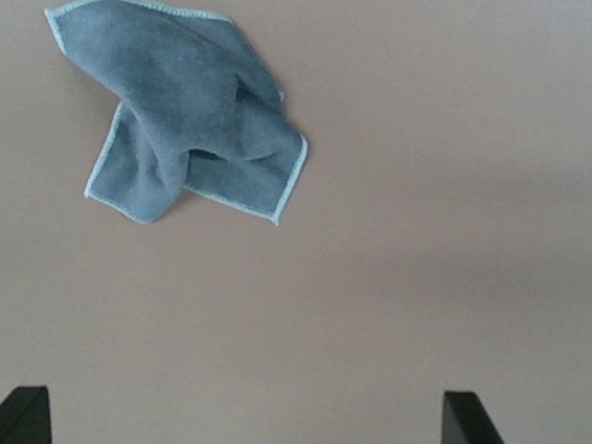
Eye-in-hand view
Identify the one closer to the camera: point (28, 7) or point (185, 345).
point (28, 7)
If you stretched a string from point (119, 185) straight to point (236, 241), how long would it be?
11.5 centimeters
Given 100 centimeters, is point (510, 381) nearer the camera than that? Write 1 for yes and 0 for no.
1
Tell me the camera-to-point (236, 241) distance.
60.5 centimeters
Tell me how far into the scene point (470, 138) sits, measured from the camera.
58.5 centimeters
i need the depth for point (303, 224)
60.3 centimeters
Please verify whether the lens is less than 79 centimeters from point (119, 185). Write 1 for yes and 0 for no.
1
